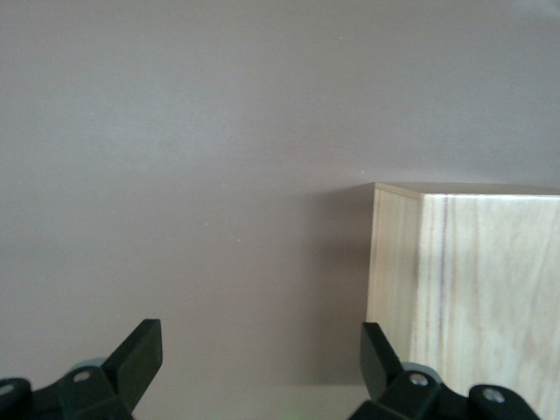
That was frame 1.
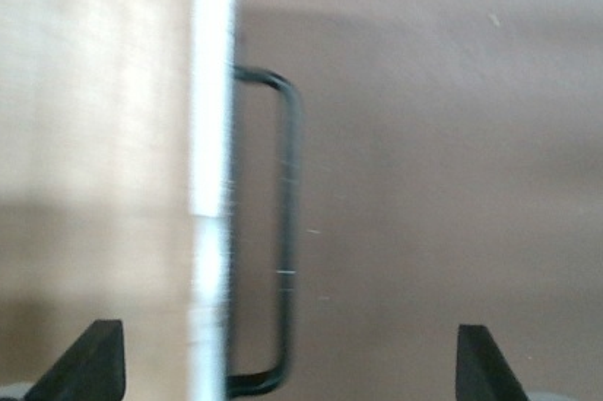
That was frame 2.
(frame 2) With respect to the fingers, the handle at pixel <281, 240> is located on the left.
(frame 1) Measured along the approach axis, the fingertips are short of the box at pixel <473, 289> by 26.7 cm.
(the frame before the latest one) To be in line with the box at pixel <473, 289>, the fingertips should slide 25.7 cm to the right.
